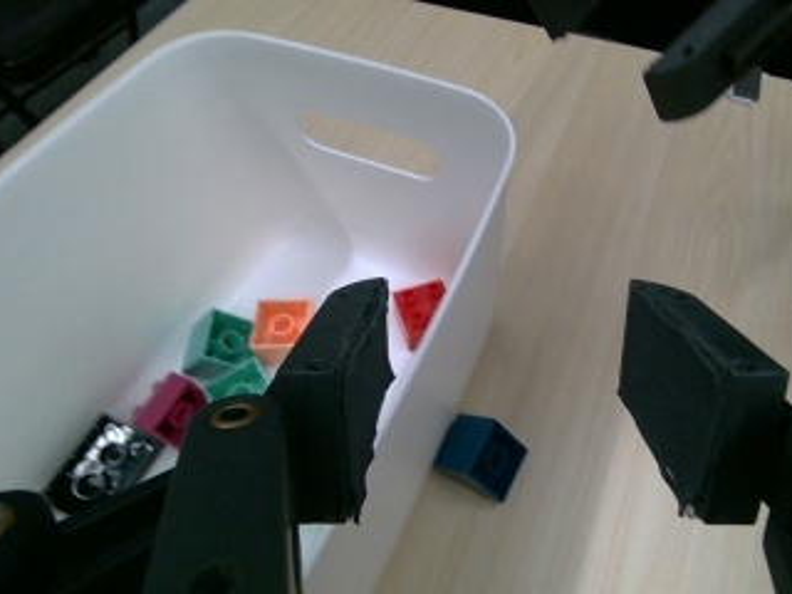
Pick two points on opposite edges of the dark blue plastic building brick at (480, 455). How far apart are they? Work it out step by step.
Physical span ≈ 3.4 cm
Edge pixels: (465, 487), (496, 425)
Span in pixels = √((496 - 465)² + (487 - 425)²) = 69 px
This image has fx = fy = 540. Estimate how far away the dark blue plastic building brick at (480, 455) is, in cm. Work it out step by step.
Depth = focal length × physical span / span in pixels = 540 × 3.4 / 69 = 26.6 cm
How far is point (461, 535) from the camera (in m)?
0.274
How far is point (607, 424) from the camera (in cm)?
30.3
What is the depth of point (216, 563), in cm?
4.9
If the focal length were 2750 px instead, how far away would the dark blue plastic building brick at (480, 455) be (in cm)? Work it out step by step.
Depth = focal length × physical span / span in pixels = 2750 × 3.4 / 69 = 135.5 cm
